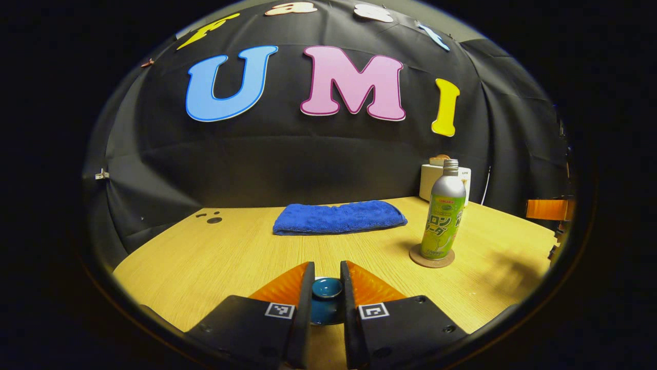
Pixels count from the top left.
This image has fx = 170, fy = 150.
Need depth of pixel (x=383, y=195) from the camera. (in millimetres)
617 mm

Is the folded blue towel at pixel (x=339, y=217) or is the wooden counter at pixel (x=215, y=267) the farther one from the camera?
The folded blue towel

At what distance from the camera does the blue teacup lid at pixel (x=327, y=289) appear? (in millimetres)
104 mm

Compare the depth of pixel (x=219, y=287) and pixel (x=232, y=121). Which is farther?
Pixel (x=232, y=121)

How far are the folded blue towel at pixel (x=339, y=217) and the wooden counter at pixel (x=215, y=267) from each other? (in millimetres)
324 mm

